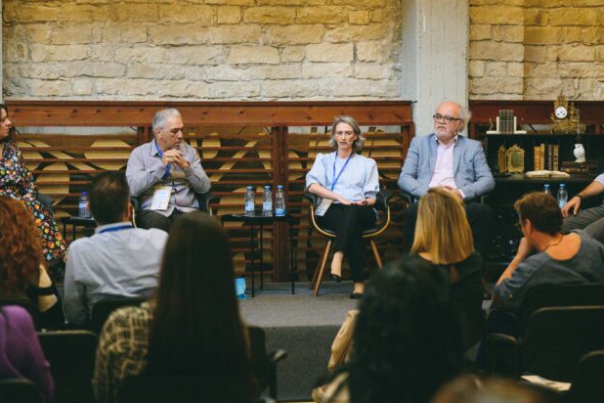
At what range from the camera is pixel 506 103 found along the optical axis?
8.20 meters

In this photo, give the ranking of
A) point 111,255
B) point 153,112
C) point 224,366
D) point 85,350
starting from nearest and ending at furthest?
point 224,366 → point 85,350 → point 111,255 → point 153,112

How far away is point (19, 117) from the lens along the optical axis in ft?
25.0

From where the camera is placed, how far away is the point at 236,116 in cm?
790

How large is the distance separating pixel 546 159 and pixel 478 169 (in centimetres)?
103

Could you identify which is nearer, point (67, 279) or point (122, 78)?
point (67, 279)

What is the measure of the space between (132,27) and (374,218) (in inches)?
112

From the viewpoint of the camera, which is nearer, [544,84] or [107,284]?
[107,284]

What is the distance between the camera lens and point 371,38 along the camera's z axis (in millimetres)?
8488

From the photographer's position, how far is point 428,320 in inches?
83.0

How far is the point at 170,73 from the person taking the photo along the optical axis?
8.28 m

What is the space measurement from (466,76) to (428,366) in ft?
20.4

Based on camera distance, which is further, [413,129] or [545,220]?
[413,129]

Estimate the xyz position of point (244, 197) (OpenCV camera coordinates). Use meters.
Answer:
(-0.45, -0.03, 7.61)

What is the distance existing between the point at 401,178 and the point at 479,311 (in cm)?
311

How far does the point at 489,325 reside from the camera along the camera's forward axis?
4.36 metres

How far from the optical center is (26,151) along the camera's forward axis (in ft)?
25.2

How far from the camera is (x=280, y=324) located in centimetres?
563

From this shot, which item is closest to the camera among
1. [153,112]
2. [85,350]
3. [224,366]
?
[224,366]

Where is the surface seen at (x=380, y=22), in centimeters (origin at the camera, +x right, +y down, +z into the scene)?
(70, -158, 850)

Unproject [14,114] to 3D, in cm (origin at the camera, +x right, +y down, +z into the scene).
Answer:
(-229, -69, 765)

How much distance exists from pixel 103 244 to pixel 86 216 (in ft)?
10.8

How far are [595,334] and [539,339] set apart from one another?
21 centimetres
